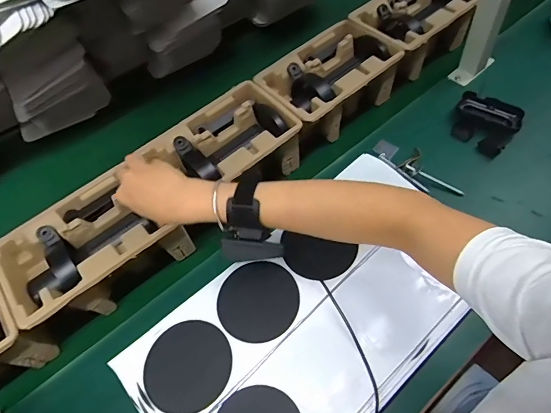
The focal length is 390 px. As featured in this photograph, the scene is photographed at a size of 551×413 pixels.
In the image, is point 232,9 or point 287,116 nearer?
point 287,116

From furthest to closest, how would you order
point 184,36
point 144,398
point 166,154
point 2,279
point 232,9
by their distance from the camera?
1. point 232,9
2. point 184,36
3. point 166,154
4. point 2,279
5. point 144,398

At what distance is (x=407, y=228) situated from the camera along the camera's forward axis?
1.160 ft

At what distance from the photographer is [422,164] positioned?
0.622 m

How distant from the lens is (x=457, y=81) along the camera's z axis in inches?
28.26

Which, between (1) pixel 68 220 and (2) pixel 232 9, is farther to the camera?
(2) pixel 232 9

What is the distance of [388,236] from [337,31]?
1.511ft

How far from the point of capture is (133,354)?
0.452 meters

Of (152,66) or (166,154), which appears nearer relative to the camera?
(166,154)

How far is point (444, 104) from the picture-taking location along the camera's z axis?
2.075 feet

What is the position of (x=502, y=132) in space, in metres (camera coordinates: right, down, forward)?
(0.377, -0.123, 0.617)

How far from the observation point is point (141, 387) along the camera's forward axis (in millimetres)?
428

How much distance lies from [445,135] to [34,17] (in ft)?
2.327

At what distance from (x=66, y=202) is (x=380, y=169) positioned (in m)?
0.445

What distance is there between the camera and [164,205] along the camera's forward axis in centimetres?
43.4

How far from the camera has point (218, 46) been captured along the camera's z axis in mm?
852

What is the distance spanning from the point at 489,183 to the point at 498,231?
338 millimetres

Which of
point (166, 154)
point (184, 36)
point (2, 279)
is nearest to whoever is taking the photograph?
point (2, 279)

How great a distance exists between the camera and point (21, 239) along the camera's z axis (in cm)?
55.1

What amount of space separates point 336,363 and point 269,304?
0.329 feet

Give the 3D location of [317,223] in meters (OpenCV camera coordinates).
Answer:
(0.044, 0.018, 0.401)

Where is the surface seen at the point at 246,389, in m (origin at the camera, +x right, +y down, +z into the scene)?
(-0.030, 0.196, 0.418)

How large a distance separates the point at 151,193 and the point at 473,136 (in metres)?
0.514
